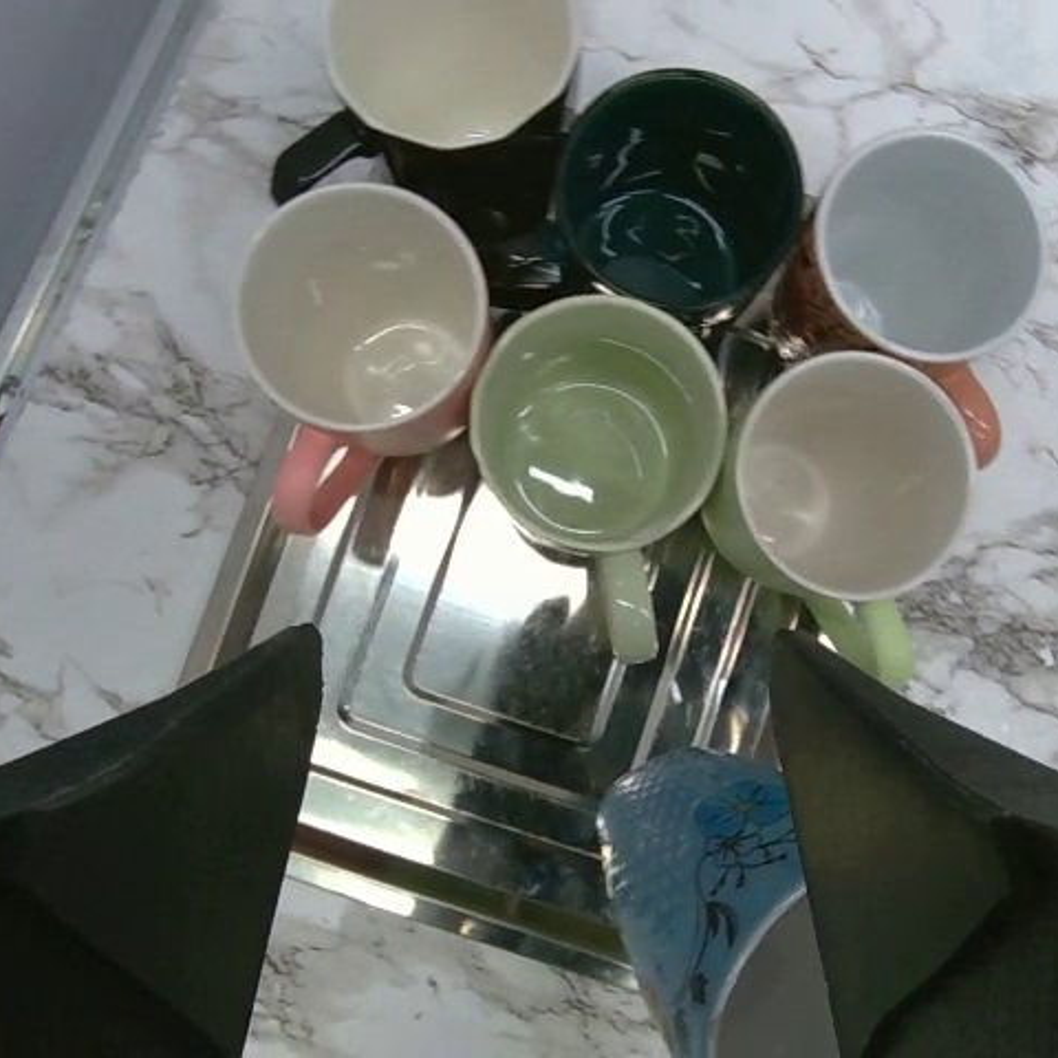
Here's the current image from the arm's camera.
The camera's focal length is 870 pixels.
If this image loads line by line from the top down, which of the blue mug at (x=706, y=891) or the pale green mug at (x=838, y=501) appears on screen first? The pale green mug
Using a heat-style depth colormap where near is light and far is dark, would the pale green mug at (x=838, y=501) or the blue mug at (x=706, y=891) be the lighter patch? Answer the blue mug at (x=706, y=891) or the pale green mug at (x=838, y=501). The blue mug
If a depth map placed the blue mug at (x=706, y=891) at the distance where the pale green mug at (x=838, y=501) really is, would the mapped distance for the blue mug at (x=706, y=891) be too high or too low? Too high
